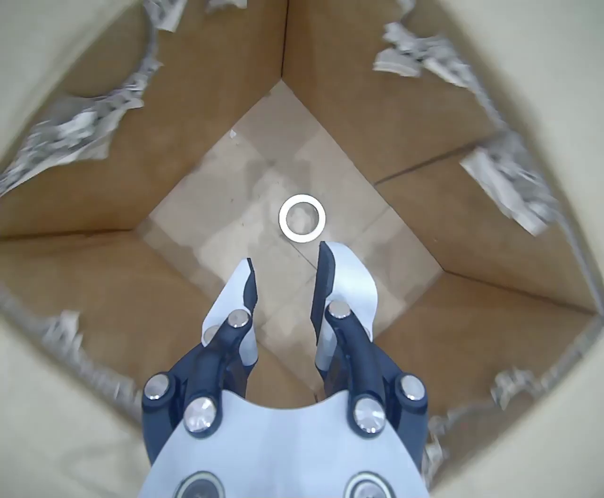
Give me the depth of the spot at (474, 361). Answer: 17.6 cm
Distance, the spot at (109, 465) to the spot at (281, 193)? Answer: 23.0 cm
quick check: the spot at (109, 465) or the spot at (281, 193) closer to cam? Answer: the spot at (109, 465)
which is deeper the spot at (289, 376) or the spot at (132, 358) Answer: the spot at (289, 376)
